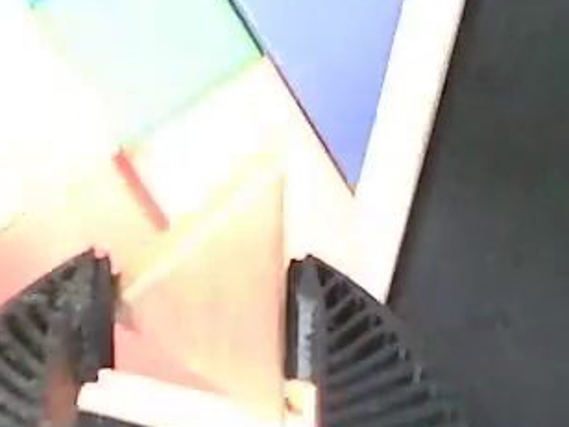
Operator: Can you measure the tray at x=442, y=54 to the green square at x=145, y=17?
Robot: distance from the tray at x=442, y=54 to the green square at x=145, y=17 is roughly 2.4 inches
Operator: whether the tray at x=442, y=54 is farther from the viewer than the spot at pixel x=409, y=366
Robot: Yes.
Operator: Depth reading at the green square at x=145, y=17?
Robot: The green square at x=145, y=17 lies at roughly 6.8 inches from the camera.
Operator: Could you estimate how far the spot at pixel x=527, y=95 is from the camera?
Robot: The camera is separated from the spot at pixel x=527, y=95 by 7.1 inches.
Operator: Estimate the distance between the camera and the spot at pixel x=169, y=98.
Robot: The depth at the spot at pixel x=169, y=98 is 7.0 inches.
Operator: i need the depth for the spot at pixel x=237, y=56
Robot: The estimated depth of the spot at pixel x=237, y=56 from the camera is 6.8 inches.
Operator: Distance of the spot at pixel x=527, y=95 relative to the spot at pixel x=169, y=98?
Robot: Measured point to point, the spot at pixel x=169, y=98 and the spot at pixel x=527, y=95 are 2.9 inches apart.
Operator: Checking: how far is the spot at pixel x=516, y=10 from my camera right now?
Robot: Along the camera's viewing axis, the spot at pixel x=516, y=10 is 6.9 inches out.
